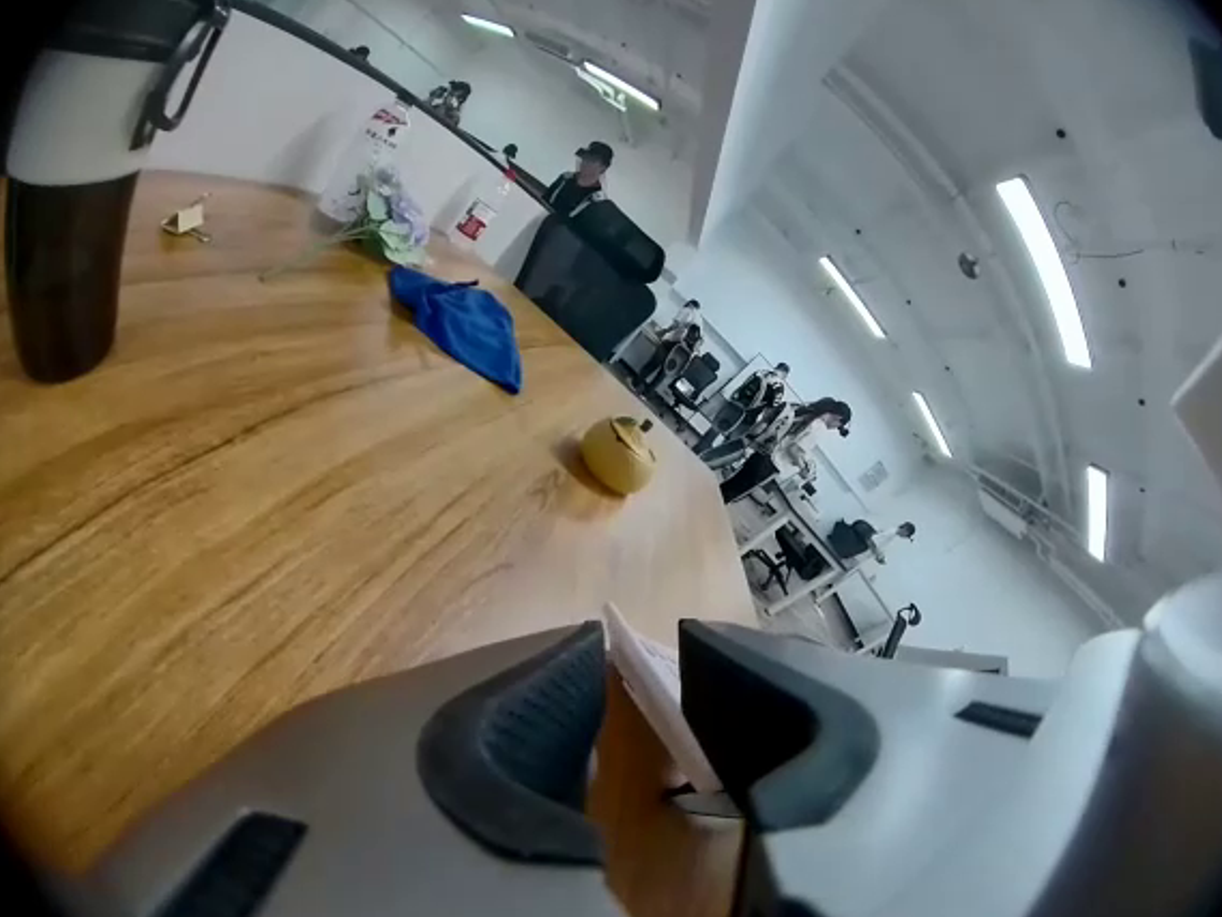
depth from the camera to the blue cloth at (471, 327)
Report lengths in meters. 0.366 m
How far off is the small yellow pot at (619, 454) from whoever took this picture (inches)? 14.2 in
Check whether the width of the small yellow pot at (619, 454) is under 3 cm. No
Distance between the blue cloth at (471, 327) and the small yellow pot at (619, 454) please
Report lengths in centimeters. 25.1 cm
